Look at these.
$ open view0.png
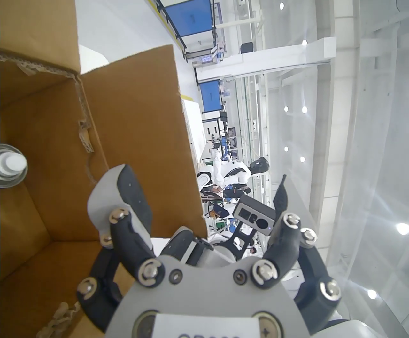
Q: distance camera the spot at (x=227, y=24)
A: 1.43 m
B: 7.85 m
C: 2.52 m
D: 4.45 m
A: D
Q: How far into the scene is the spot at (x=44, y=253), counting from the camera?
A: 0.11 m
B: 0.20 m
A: B
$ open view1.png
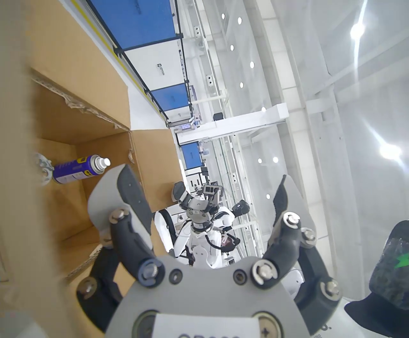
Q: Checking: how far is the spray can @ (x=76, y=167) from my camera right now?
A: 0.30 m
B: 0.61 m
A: A
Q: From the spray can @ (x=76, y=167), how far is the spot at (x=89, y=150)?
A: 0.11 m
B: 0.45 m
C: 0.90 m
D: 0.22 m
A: A
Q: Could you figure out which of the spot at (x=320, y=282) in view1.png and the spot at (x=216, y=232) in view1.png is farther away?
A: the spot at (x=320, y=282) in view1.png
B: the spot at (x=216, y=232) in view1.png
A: B
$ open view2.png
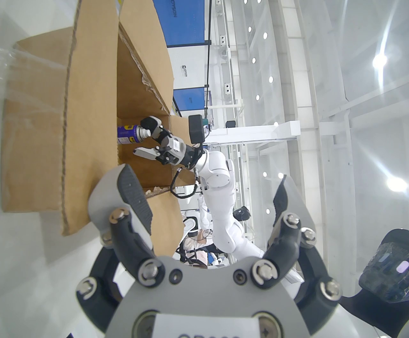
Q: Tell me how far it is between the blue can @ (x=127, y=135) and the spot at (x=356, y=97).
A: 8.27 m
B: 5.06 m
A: B
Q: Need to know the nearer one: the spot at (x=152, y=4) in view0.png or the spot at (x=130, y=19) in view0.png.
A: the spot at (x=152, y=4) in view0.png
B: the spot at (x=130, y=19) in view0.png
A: B
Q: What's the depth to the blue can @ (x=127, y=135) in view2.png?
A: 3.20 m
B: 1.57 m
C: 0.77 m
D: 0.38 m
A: D
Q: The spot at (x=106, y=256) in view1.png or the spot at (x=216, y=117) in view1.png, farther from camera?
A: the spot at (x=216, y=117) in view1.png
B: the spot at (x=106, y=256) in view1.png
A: A
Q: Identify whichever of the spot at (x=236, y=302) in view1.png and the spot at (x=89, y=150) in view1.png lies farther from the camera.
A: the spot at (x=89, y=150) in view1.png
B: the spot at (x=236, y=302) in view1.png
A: A
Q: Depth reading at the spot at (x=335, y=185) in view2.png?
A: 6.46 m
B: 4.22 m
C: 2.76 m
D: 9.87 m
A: B
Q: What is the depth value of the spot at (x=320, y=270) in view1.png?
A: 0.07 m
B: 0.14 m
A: A
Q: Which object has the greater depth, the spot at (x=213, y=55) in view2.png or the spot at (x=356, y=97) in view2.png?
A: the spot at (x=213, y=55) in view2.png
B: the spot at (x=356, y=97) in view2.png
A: A
